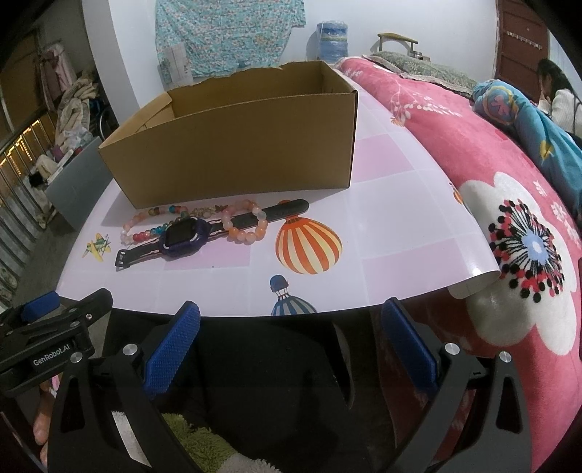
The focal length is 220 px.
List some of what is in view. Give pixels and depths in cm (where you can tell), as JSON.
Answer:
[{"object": "peach bead bracelet", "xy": [246, 221]}, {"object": "dark blue smartwatch", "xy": [184, 237], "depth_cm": 20.8}, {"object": "person", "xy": [557, 98]}, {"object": "multicoloured bead necklace", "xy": [153, 230]}, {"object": "pink-and-white board", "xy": [400, 218], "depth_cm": 20.1}, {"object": "pink flowered blanket", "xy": [509, 218]}]

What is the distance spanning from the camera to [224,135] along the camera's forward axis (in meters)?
0.187

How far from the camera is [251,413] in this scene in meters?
0.137

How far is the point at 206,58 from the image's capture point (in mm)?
1390

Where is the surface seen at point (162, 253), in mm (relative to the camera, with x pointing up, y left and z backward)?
(-13, 133, -211)

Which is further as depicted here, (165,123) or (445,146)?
(445,146)

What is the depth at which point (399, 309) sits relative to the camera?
0.302ft

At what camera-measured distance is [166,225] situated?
0.760ft

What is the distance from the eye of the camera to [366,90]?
459 millimetres

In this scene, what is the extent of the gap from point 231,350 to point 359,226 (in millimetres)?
161

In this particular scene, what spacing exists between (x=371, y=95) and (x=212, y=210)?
0.471 meters

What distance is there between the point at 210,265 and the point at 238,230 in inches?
1.72

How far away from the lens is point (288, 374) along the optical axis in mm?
157

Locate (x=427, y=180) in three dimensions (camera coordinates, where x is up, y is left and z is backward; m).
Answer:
(0.071, -0.162, -0.218)

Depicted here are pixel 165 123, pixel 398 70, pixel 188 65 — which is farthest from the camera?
pixel 188 65

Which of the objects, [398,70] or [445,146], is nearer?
[445,146]

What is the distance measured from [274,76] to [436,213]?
328mm

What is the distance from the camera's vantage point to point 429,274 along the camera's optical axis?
16.1 centimetres
